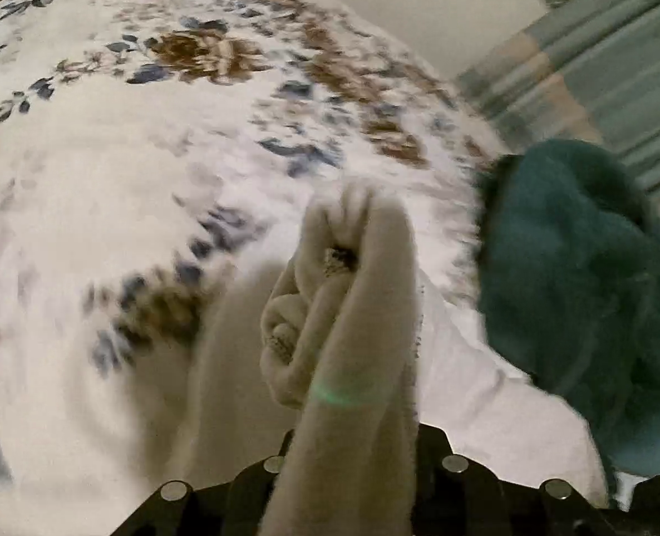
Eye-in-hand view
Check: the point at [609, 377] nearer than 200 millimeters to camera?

No

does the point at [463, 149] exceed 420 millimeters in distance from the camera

Yes

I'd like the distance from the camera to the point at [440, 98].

Approx. 722 millimeters

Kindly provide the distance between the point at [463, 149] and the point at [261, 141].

Approx. 479 millimeters

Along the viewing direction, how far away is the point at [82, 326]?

Approx. 184 millimeters

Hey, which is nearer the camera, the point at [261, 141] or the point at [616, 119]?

The point at [261, 141]

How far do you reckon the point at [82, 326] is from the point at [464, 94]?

Approx. 1150 millimeters

